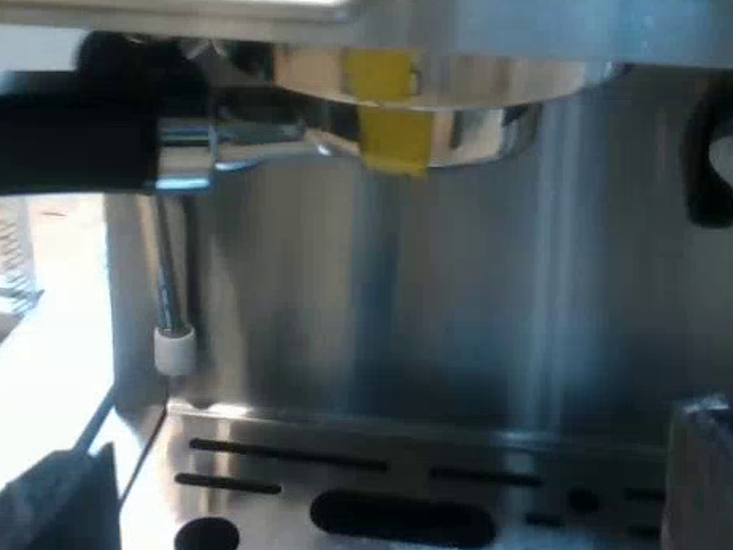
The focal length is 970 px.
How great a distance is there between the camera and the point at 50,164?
196mm

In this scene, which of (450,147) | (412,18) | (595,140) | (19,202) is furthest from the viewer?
(19,202)

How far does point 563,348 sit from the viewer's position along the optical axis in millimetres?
307

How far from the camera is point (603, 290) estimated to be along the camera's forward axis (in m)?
0.296

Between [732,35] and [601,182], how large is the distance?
13.8 centimetres

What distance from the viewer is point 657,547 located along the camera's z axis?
288 millimetres

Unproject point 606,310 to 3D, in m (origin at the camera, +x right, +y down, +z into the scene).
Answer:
(0.074, 0.011, 0.299)

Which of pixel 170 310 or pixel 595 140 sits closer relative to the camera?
pixel 595 140

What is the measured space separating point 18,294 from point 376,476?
0.564 ft

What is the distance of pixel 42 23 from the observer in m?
0.157

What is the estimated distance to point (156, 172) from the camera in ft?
0.690

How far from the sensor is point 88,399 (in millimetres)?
348

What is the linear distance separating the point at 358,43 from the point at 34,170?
7.9 cm

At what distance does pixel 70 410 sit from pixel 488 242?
16.0 centimetres

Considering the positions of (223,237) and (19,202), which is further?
(19,202)

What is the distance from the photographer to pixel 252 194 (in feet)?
0.959

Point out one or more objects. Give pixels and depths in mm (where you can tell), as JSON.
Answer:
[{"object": "yellow tape", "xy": [385, 115]}, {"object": "coffee machine", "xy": [520, 321], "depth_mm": 305}, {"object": "thin steam pipe", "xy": [170, 298], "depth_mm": 306}]

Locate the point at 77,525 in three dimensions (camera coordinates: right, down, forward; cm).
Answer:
(-2.7, 2.3, 9.2)
